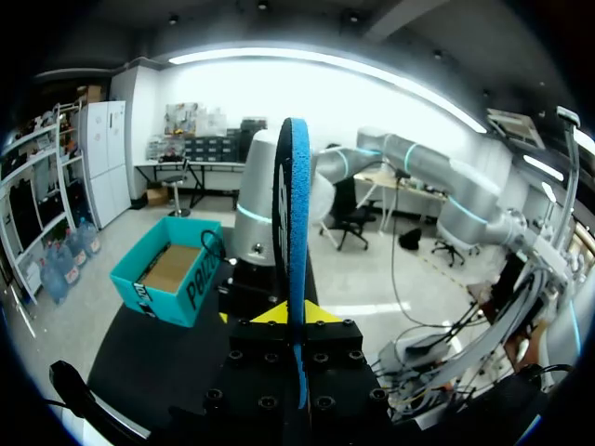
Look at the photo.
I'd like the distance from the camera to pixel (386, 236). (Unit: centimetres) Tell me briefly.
Pixel (386, 236) sits 283.1 cm from the camera.
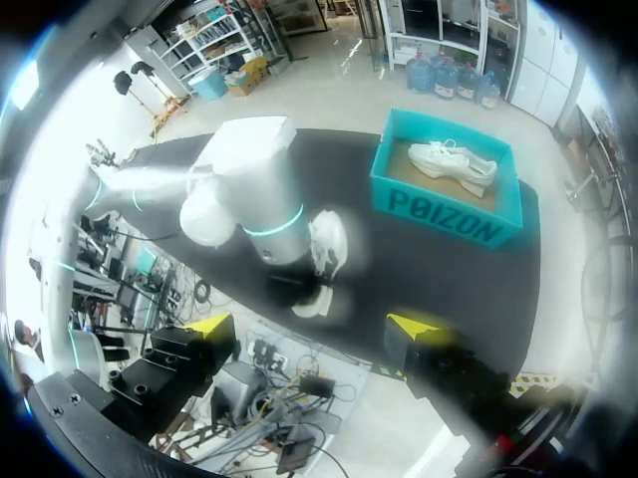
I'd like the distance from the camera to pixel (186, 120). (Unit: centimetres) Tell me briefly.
Pixel (186, 120) sits 297.1 cm from the camera.
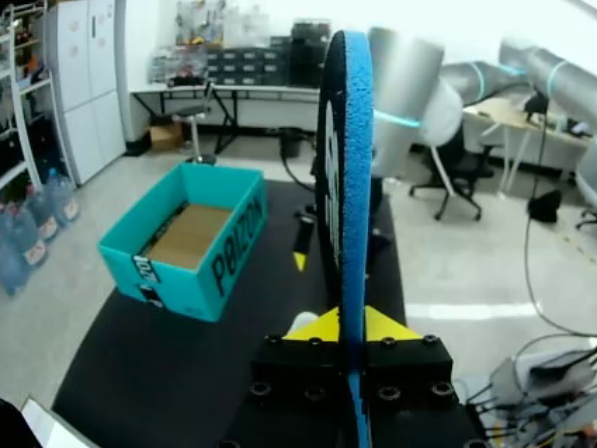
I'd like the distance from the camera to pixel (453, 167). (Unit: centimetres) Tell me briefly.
Pixel (453, 167) sits 200.6 cm from the camera.
